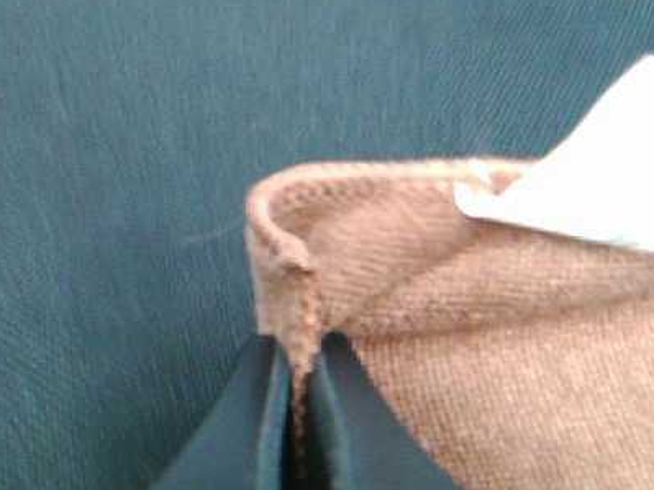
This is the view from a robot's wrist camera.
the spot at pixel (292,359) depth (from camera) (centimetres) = 10.8
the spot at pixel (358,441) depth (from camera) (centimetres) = 8.8
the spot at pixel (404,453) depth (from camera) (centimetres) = 8.7
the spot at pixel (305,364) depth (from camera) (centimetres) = 10.7
